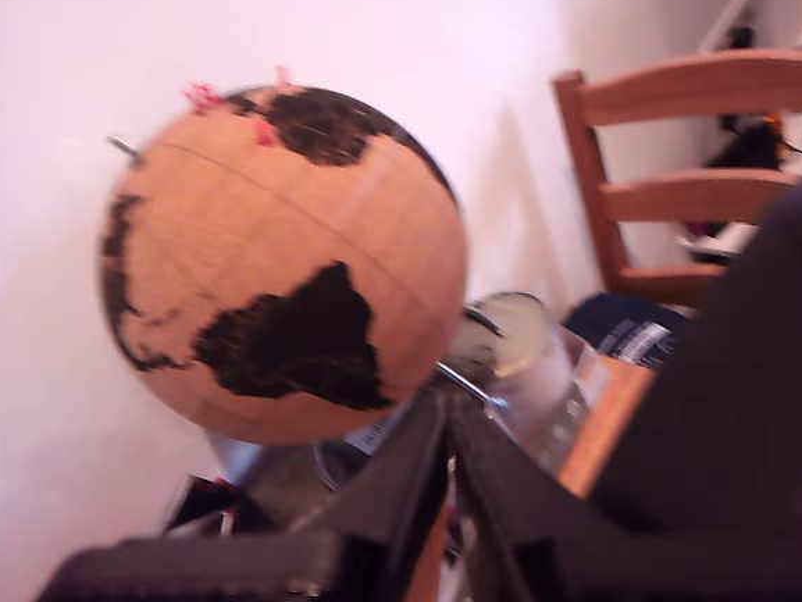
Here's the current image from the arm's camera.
(1) In this picture, how far from the camera is the globe at pixel column 284, row 246?
Options: 0.326 m | 1.284 m | 0.164 m | 0.647 m
Solution: 0.326 m
(2) Does the globe at pixel column 284, row 246 have a width larger than 0.5 m?
Options: No | Yes
Solution: No
